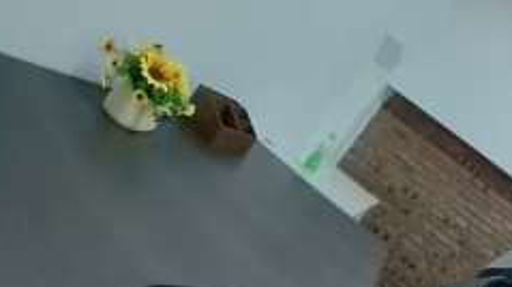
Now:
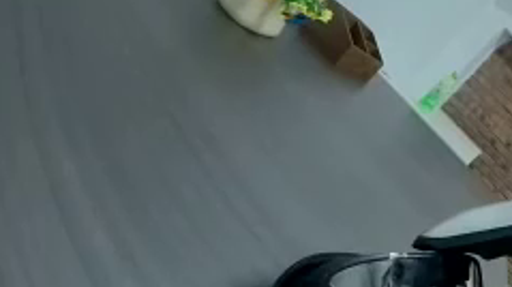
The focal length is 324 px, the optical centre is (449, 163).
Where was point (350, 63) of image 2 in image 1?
[224, 142]
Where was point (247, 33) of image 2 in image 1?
[127, 132]
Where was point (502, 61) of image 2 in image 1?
[389, 114]
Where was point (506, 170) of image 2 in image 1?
[408, 214]
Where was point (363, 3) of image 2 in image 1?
[237, 83]
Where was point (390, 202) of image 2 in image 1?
[243, 259]
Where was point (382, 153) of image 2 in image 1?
[244, 219]
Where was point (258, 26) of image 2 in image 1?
[135, 125]
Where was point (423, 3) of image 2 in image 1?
[297, 74]
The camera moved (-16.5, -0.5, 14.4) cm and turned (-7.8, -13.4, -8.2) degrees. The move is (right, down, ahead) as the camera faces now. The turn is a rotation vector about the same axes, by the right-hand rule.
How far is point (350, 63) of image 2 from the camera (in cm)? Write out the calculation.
Same point in image 1: (224, 142)
Lens distortion: too large to triangulate
Estimated depth ≈ 77.4 cm
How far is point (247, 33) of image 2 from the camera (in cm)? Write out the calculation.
Same point in image 1: (127, 132)
Lens distortion: too large to triangulate
Estimated depth ≈ 46.1 cm
